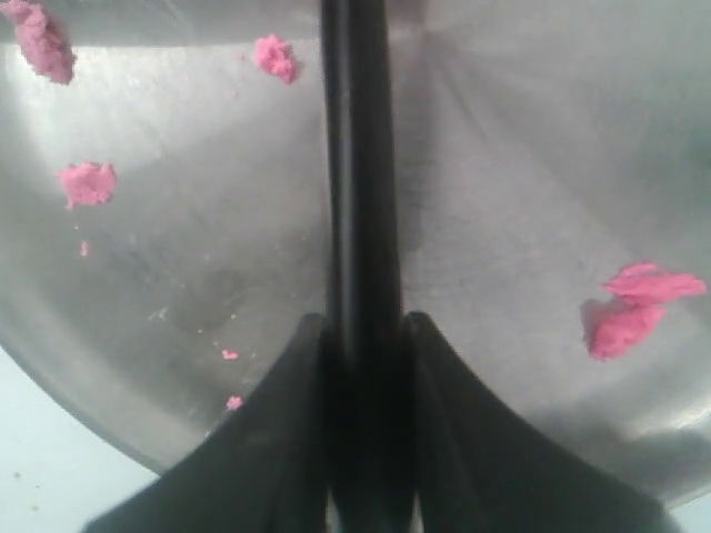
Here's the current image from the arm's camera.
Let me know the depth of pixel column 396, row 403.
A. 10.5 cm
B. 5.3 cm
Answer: A
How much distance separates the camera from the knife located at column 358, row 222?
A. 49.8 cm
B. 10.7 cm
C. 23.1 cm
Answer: B
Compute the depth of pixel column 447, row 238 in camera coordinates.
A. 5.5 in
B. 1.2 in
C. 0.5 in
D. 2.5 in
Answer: A
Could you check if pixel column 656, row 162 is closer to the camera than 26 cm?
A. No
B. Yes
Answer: B
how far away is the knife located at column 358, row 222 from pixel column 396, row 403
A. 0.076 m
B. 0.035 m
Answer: B
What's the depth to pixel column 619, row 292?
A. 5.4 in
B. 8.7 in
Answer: A
